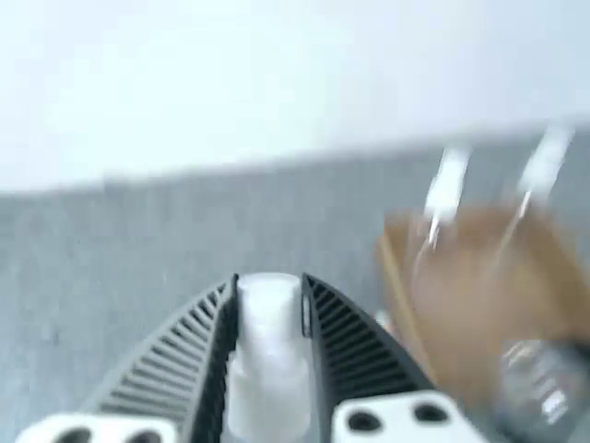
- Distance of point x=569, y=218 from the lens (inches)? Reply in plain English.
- The camera sees point x=569, y=218 at a depth of 18.9 inches.
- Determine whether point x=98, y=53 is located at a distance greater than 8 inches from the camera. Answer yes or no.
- yes
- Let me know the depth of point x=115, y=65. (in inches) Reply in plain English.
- Seen from the camera, point x=115, y=65 lies at a depth of 18.5 inches.
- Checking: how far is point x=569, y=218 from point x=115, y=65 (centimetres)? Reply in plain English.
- Taking depth into account, point x=569, y=218 and point x=115, y=65 are 54.5 centimetres apart.
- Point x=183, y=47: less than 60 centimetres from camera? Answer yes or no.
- yes
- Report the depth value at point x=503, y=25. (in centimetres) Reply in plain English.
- From where the picture was taken, point x=503, y=25 is about 46.1 centimetres away.
